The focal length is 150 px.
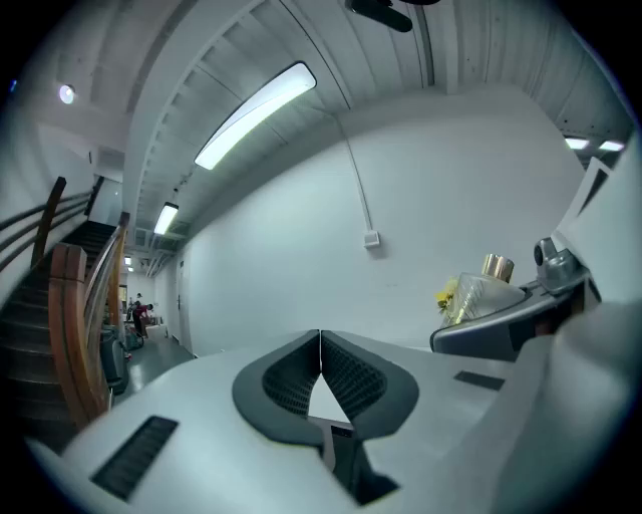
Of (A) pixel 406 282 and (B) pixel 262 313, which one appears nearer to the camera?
(A) pixel 406 282

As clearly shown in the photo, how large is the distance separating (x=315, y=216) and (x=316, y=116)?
1.014 metres

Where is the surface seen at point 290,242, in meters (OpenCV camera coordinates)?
(-0.237, -0.102, 1.100)

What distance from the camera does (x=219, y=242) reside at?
1.634m

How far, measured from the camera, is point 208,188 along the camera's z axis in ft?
5.437

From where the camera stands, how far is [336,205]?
968 mm

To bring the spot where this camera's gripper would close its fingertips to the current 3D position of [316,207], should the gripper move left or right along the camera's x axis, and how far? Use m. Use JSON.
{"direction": "left", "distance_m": 0.050}

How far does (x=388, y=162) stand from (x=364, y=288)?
2.665 ft

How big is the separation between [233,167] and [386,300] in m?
2.006

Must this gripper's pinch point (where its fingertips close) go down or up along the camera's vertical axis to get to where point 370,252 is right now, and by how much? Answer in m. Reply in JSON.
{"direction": "up", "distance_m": 0.075}

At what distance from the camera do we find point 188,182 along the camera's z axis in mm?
1444

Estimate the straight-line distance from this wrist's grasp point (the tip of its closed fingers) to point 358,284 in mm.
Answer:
758

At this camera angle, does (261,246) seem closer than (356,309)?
No

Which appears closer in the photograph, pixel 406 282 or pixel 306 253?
pixel 406 282

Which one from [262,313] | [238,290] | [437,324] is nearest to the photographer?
[437,324]

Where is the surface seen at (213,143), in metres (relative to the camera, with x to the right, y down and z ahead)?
(-0.822, -0.853, 0.834)

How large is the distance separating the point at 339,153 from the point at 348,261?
829 millimetres

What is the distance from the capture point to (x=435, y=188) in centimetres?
70.1

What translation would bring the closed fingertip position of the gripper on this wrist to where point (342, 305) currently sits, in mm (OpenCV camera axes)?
(109, 236, 747)

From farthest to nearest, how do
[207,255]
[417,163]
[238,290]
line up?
[207,255], [238,290], [417,163]

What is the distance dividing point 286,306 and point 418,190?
1.137m

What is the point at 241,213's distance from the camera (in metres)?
1.481

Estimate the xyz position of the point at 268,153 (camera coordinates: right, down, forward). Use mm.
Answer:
(-587, -1120, 1407)

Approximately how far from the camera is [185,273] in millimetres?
2202

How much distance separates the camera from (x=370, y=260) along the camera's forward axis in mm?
824

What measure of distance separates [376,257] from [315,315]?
52.0 cm

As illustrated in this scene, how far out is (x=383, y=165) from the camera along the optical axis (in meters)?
0.855
